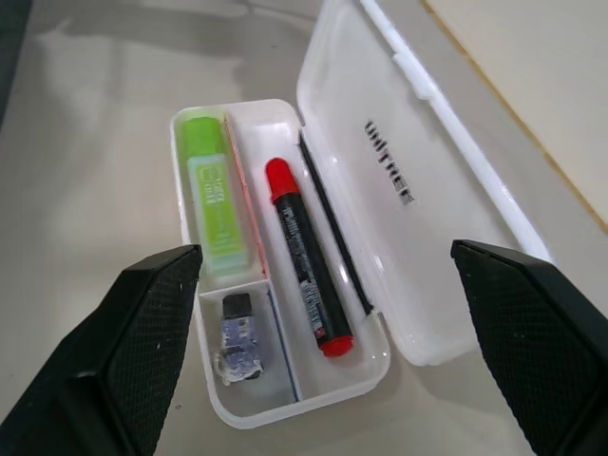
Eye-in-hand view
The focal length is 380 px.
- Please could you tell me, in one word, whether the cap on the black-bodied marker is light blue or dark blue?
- Red
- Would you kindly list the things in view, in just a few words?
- Open white case, black-and-red marker, green-capped item, thin dark stick, thin reddish stick, small dark-and-clear object, black gripper fingers.
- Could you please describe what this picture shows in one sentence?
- An open white plastic case holding a black marker with red ends, a green-capped item and a few other small things lies on a pale surface between two black gripper fingers.
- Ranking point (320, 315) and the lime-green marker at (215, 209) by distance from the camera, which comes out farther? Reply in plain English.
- Farther: the lime-green marker at (215, 209)
